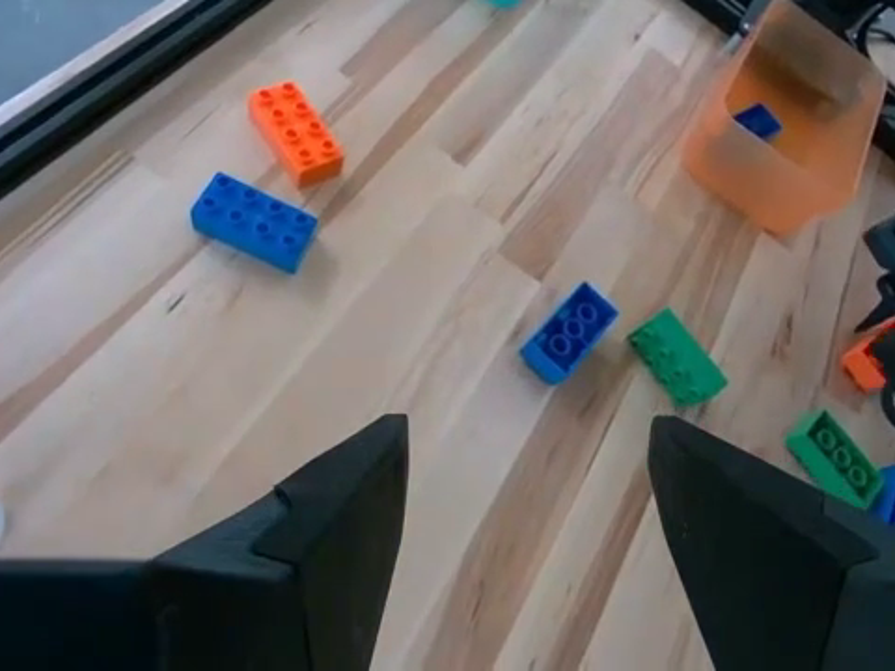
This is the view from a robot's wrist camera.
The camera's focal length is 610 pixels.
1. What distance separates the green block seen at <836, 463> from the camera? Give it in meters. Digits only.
0.409
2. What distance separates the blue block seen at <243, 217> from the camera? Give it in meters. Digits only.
0.344
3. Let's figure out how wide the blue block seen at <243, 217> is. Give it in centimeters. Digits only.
3.6
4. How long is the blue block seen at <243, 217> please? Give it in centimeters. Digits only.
6.6
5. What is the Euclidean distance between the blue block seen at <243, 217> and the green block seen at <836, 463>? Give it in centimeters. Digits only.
41.3
